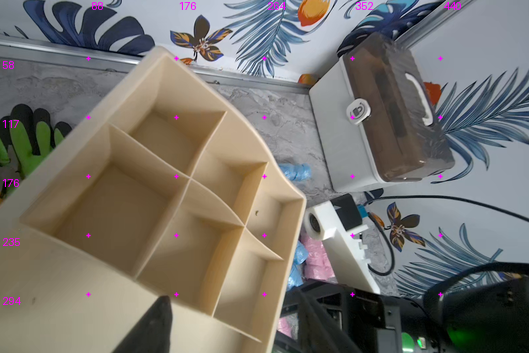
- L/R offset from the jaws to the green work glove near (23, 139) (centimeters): left by 29.3
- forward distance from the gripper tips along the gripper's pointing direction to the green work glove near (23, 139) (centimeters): 23.5
